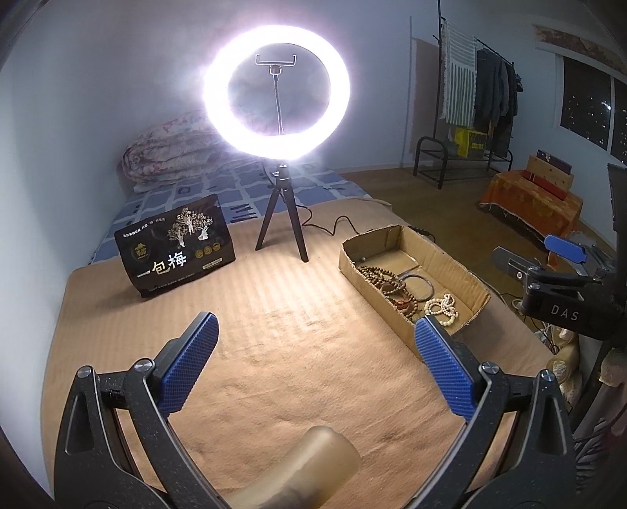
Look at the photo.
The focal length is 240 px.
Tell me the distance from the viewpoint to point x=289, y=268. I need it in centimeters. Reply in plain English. That's 49.7 cm.
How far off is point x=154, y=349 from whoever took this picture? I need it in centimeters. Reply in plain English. That's 31.7 cm.
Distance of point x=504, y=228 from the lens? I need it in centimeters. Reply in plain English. Somewhere near 125.3 cm.
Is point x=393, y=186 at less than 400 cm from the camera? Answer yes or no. Yes
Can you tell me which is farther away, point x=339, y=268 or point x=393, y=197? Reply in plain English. It would be point x=393, y=197.
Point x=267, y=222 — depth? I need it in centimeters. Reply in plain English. Point x=267, y=222 sits about 53.3 cm away.
